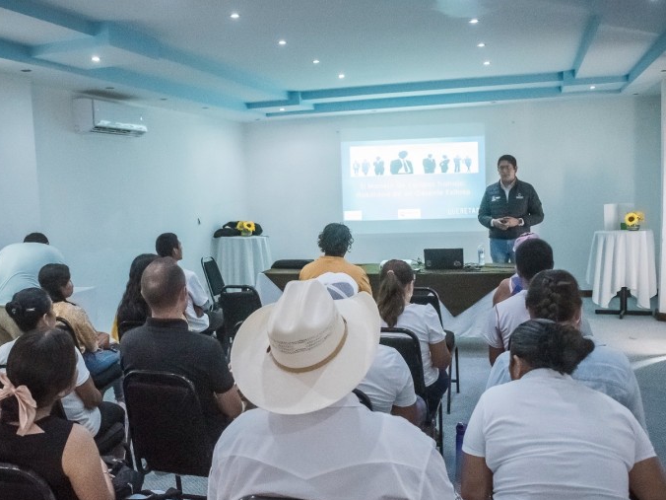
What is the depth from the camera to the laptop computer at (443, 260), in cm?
616.0
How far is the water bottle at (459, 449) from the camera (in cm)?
234.0
